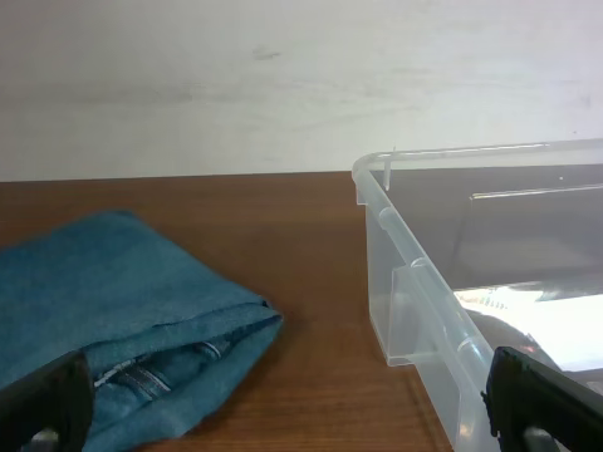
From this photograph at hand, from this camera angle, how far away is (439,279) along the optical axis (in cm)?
18.2

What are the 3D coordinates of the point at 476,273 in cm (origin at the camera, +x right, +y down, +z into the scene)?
(15.7, 4.2, 36.7)

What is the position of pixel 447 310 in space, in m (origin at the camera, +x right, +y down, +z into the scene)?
(0.060, 0.035, 0.169)

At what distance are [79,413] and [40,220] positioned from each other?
52.3 cm

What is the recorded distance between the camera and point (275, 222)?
50.2cm

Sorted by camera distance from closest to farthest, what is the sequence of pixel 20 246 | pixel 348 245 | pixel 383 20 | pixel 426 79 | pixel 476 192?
pixel 476 192 → pixel 20 246 → pixel 348 245 → pixel 383 20 → pixel 426 79

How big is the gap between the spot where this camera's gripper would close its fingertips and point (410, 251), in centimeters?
12.6

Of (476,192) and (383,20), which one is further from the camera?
(383,20)

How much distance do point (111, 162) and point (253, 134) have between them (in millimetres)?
228

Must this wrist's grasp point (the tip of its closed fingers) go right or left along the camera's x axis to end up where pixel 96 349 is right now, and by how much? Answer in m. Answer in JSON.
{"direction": "left", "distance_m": 0.124}

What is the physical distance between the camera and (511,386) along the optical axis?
8.6 centimetres

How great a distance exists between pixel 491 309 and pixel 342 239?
173 mm

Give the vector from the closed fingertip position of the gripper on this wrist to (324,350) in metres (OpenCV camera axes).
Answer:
(0.021, 0.065, 0.228)

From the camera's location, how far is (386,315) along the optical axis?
0.983ft

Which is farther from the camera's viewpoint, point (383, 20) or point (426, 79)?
point (426, 79)

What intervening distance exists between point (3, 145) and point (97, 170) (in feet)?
0.466

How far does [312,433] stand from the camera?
26.3 centimetres

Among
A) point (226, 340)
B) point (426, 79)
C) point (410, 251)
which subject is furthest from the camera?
point (426, 79)

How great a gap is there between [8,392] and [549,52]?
67.4cm

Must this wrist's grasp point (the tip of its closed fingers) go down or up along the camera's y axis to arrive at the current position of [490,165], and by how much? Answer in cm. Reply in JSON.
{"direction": "up", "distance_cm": 8.2}

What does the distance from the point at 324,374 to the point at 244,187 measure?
0.352 metres

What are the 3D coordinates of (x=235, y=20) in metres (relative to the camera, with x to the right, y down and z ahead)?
(-0.087, -0.270, 0.533)

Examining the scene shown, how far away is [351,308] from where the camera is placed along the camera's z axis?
36.6 cm

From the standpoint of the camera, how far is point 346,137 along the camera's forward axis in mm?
612

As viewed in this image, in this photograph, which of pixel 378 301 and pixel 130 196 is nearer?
pixel 378 301

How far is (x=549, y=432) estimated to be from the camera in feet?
0.245

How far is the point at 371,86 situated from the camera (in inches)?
22.62
